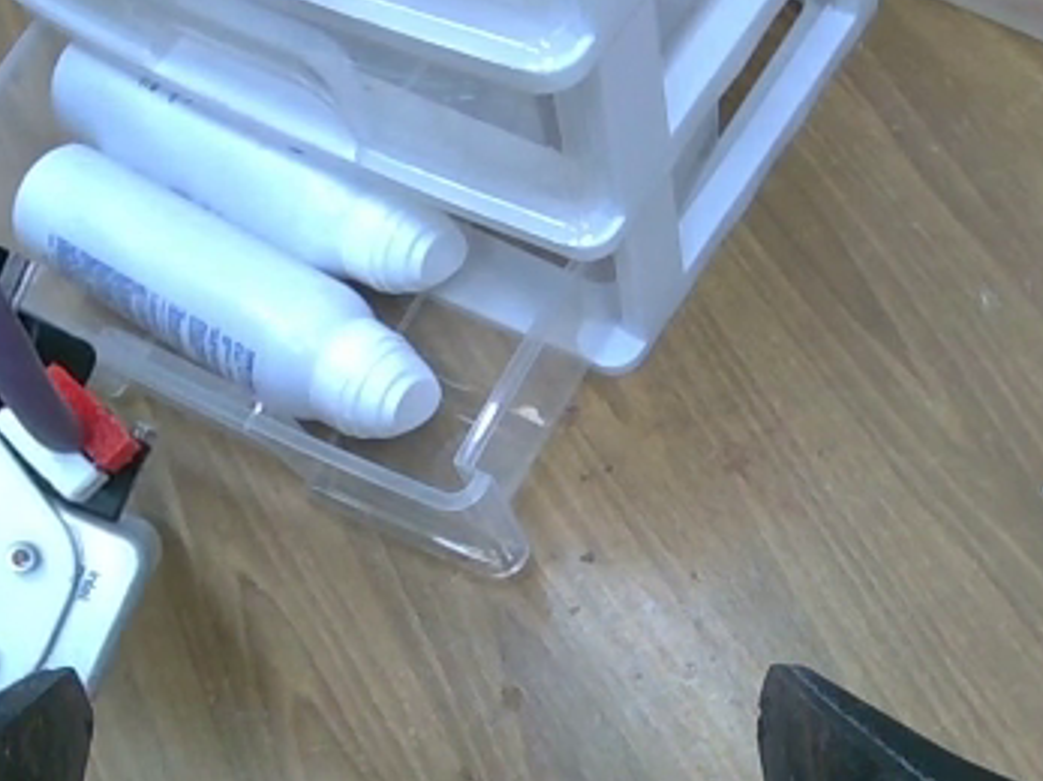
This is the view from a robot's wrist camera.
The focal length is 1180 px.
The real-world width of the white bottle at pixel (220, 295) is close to 0.041 m.
